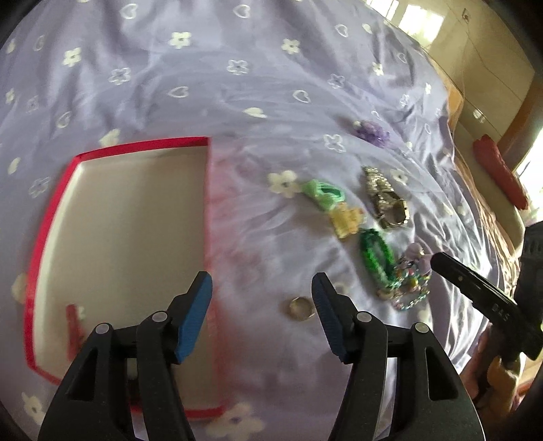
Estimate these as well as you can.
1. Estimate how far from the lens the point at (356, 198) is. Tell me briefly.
It's about 27.0 centimetres away.
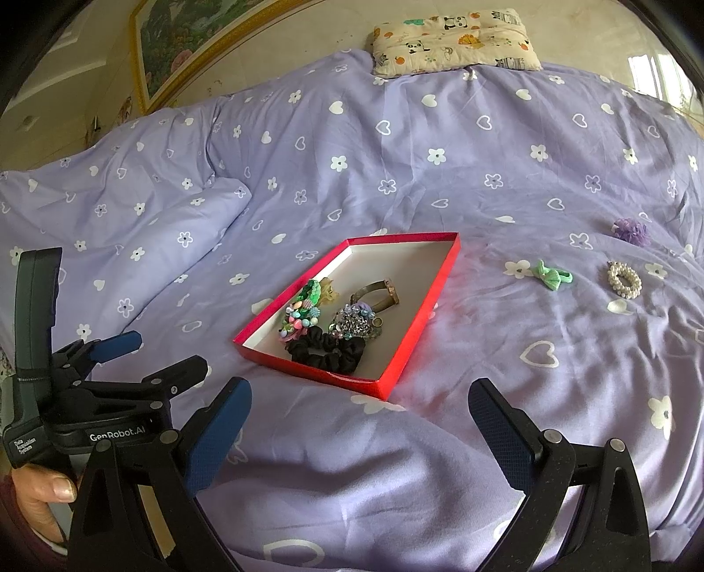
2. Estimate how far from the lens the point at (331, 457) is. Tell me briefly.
It's about 15.5 centimetres away.
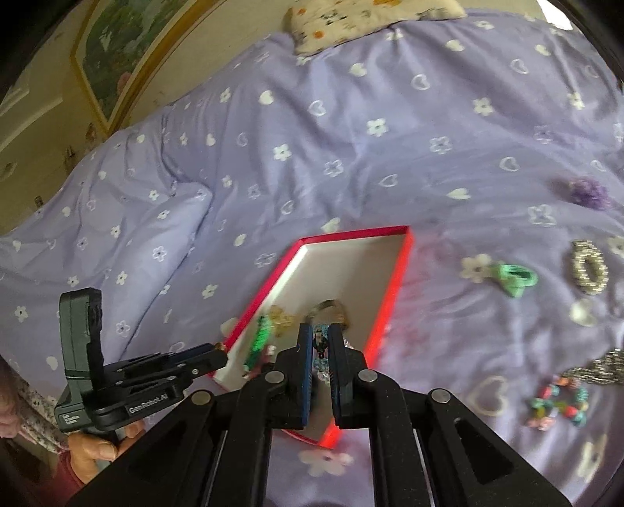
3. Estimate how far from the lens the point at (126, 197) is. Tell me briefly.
It's about 66.7 centimetres away.
